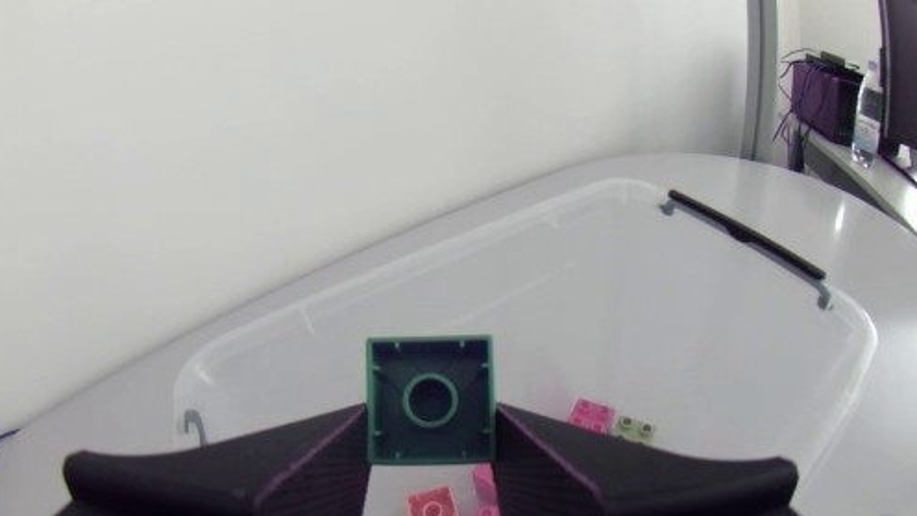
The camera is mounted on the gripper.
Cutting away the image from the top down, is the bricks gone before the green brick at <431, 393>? No.
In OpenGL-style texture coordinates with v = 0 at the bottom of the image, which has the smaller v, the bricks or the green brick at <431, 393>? The bricks.
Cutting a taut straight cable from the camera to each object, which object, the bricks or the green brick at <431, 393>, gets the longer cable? The bricks.
